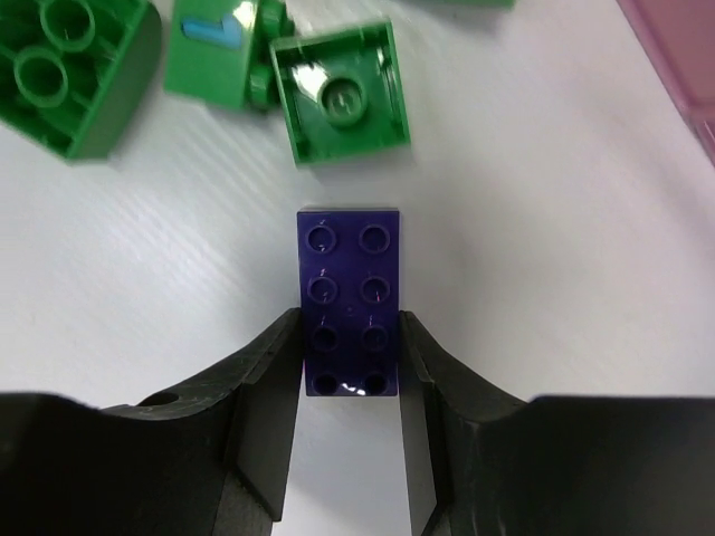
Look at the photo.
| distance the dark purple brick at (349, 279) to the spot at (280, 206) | 1.3 in |
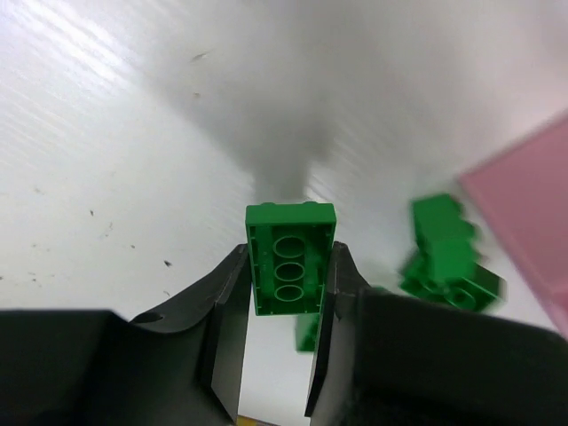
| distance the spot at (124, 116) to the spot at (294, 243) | 3.4 in |
